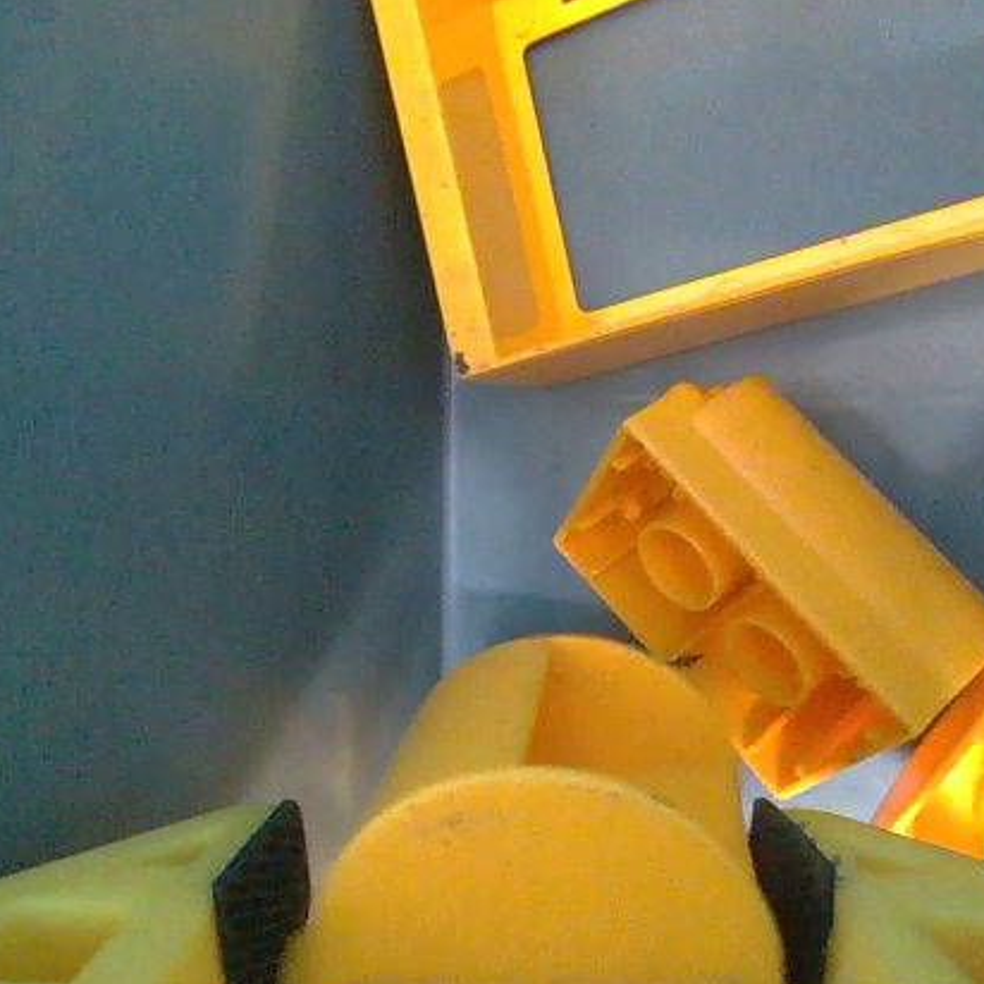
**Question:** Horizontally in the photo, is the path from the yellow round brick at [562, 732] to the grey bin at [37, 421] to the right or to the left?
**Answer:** left

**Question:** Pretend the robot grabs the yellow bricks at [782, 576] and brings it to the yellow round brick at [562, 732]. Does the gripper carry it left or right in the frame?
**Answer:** left

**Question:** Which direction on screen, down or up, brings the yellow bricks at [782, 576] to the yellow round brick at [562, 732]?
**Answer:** down

